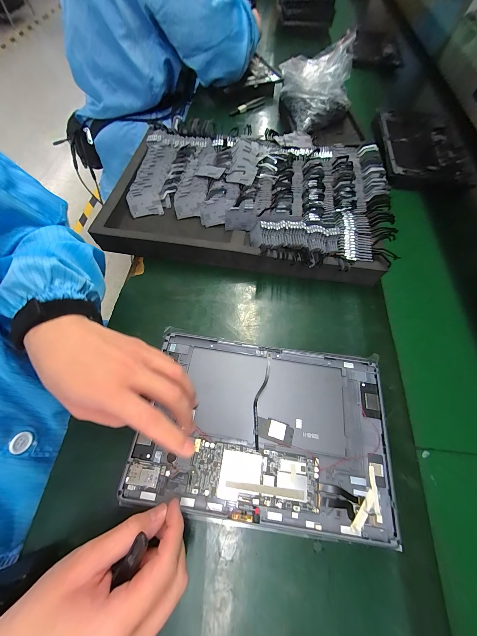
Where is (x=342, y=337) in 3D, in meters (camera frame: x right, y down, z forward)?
(0.142, 0.027, 0.316)

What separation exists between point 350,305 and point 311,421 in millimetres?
180

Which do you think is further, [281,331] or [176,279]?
[176,279]

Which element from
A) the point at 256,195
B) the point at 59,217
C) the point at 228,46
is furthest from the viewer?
the point at 228,46

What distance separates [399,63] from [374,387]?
1071mm

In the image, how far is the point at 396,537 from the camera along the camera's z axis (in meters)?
0.20

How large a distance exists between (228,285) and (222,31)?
1.725 ft

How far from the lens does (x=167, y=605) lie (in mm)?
161

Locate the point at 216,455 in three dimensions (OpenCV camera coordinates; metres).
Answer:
(-0.022, 0.136, 0.229)

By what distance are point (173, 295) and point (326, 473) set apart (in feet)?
0.92

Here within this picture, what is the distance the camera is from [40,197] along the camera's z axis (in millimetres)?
263

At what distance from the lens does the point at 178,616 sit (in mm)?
199

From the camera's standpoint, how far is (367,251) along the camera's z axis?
332 millimetres

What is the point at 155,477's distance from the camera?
22.0 cm

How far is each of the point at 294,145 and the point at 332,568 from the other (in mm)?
599

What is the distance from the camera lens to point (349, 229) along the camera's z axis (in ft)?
1.12

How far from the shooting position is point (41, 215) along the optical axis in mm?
262

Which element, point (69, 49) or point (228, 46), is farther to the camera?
point (69, 49)

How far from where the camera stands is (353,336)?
1.042 feet

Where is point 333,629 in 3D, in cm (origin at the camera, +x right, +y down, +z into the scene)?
(8.2, 26.8, 20.0)

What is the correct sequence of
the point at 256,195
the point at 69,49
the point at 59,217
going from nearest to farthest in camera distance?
the point at 59,217 → the point at 256,195 → the point at 69,49

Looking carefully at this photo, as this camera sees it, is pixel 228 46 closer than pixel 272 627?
No

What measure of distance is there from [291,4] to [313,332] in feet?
3.84
